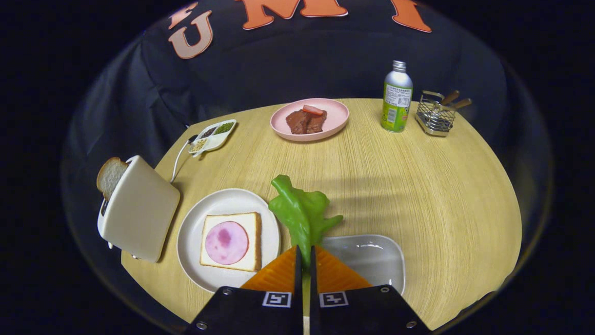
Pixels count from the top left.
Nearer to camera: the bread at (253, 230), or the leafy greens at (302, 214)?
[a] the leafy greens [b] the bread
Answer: a
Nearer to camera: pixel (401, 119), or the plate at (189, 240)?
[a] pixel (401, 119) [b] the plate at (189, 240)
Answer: b
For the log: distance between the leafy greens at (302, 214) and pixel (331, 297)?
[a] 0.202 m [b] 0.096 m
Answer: b
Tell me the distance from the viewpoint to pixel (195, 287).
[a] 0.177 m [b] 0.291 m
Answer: a
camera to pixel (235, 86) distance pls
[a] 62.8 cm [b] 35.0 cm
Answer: a
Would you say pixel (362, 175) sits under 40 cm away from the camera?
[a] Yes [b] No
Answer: a
